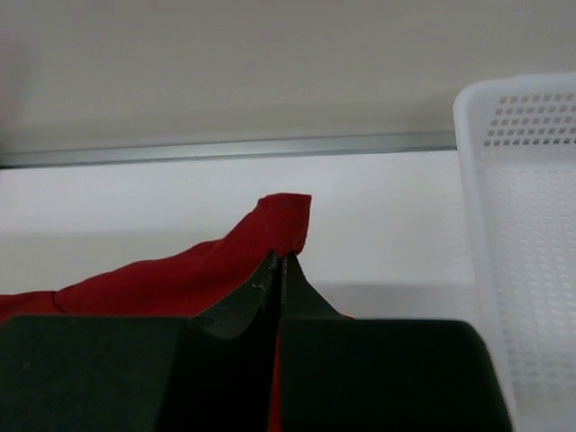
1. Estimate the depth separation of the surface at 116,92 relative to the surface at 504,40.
8.8 cm
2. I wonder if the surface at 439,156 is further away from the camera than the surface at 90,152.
nope
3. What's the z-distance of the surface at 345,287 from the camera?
39.1 cm
